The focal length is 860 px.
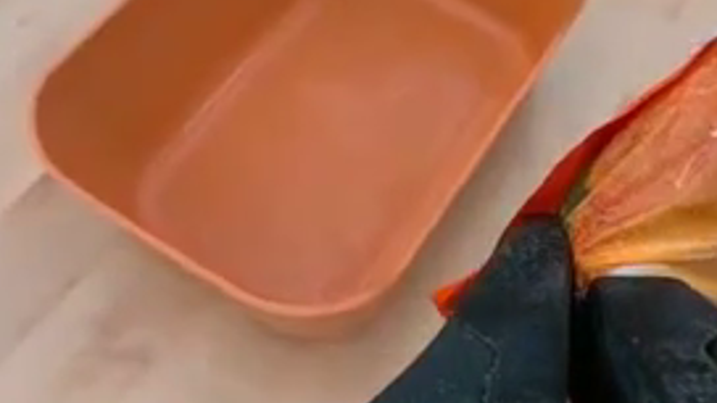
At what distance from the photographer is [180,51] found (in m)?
0.36

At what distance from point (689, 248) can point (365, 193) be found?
0.28 metres

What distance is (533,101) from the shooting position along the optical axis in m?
0.39

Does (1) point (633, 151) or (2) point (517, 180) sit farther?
(2) point (517, 180)

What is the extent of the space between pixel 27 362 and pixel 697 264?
307 mm

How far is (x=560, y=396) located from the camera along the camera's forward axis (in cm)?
6.4

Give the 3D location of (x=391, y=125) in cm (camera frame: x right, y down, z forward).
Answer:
(1.6, -3.5, 38.6)

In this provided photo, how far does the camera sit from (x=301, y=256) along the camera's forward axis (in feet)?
1.18

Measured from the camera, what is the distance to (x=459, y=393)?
0.212 ft

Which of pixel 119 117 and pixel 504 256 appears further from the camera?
pixel 119 117

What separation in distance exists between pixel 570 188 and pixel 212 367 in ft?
0.86

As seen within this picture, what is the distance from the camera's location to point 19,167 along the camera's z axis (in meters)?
0.39

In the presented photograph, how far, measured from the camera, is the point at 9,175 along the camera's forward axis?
1.266 ft

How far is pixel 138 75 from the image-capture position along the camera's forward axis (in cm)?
34.9

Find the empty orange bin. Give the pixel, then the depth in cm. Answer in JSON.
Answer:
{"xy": [320, 69], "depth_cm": 40.0}

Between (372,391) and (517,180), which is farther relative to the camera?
(517,180)

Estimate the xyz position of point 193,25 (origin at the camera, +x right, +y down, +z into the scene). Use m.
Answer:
(-0.067, -0.074, 0.362)

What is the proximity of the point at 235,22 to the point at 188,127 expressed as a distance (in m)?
0.05
